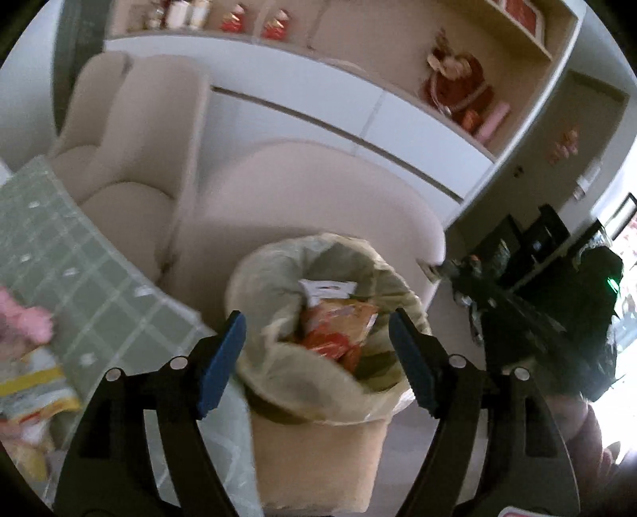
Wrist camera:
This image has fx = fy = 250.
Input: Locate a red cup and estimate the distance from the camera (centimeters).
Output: I can't answer that: there isn't a red cup in the photo.
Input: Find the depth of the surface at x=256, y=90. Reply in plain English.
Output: The depth at the surface at x=256, y=90 is 62.3 cm.
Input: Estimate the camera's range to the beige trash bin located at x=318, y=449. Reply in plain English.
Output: The beige trash bin located at x=318, y=449 has a depth from the camera of 32.9 cm.
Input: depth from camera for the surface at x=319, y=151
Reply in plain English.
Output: The surface at x=319, y=151 appears at a camera distance of 28.2 cm.
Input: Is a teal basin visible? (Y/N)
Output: N
